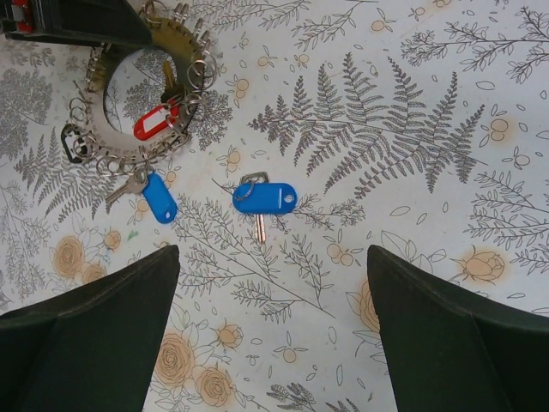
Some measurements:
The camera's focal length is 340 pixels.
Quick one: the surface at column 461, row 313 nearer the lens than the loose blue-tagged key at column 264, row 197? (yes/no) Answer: Yes.
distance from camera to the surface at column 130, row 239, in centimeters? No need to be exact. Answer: 29
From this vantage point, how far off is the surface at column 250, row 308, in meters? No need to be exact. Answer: 0.24
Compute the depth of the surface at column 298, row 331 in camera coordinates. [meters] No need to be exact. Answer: 0.23
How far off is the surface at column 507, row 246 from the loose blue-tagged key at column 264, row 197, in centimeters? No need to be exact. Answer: 15
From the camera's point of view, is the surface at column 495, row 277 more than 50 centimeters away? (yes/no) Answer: No.
